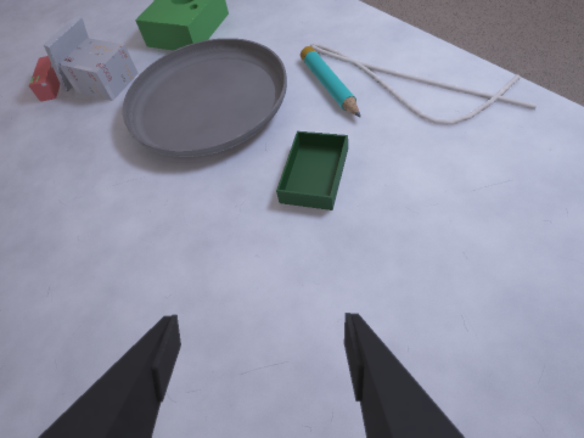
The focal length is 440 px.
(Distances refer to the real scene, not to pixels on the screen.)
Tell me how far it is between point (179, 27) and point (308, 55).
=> Approximately 7 inches.
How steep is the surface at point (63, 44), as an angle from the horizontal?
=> Approximately 74°.
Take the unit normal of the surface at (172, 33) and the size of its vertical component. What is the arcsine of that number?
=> Approximately 0°.
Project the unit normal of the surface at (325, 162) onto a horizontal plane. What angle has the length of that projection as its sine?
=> Approximately 0°.
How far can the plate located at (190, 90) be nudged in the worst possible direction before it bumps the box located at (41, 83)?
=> Approximately 5 inches.
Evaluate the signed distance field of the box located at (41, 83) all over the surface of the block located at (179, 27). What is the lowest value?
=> Approximately 5 inches.
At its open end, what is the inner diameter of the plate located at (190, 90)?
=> Approximately 7 inches.
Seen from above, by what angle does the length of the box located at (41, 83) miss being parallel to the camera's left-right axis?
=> Approximately 83°.
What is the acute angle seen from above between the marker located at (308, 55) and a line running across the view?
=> Approximately 66°.
